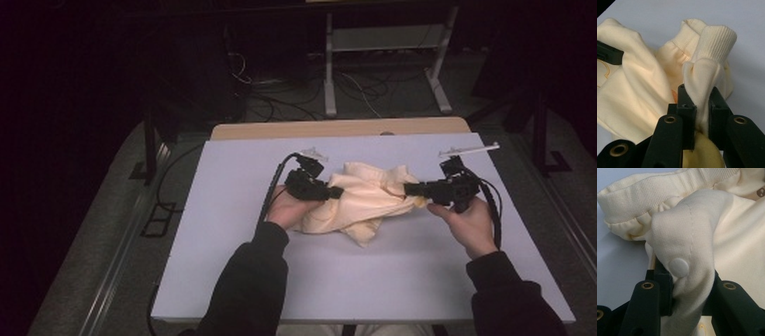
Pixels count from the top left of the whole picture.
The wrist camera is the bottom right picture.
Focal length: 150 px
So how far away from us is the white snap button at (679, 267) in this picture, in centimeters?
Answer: 7.8
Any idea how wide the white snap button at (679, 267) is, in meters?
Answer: 0.010
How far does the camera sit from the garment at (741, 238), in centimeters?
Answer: 12.8
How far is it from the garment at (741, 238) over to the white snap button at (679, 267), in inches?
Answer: 3.1
